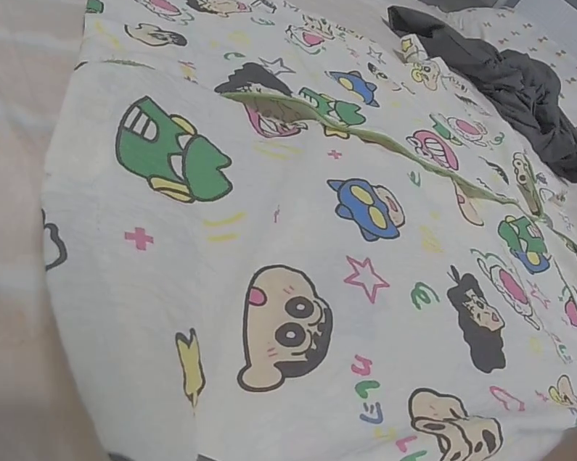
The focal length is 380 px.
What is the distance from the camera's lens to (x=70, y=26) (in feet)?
0.627

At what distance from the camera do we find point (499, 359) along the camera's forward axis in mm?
179

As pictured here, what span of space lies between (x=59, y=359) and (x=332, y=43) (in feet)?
1.099

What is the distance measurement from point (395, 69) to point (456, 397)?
38.0cm

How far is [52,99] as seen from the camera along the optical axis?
145 mm

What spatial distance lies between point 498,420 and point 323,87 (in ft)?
0.697

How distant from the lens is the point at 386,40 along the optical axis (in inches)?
21.71

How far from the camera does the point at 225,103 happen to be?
173 millimetres

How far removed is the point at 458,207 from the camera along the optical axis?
0.253 metres

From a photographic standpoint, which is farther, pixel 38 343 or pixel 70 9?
pixel 70 9

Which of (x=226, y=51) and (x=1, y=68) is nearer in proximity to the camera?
(x=1, y=68)

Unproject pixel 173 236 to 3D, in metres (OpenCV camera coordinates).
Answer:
(-0.034, 0.002, 0.109)

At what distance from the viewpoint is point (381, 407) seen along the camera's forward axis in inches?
4.75

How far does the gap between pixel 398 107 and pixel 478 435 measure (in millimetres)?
249

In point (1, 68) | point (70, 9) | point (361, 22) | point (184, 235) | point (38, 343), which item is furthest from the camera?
point (361, 22)

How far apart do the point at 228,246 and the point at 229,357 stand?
1.49 inches

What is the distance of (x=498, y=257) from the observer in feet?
0.812

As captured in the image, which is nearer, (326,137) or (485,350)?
(485,350)

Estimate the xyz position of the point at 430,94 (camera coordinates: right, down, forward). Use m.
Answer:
(0.167, -0.156, 0.431)

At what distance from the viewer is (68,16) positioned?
199 mm

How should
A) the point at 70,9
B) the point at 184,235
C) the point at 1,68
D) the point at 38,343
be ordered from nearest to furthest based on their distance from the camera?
the point at 38,343
the point at 184,235
the point at 1,68
the point at 70,9

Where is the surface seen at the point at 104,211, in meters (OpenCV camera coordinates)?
(-0.052, -0.006, 0.100)

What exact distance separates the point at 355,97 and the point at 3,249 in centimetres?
24.2
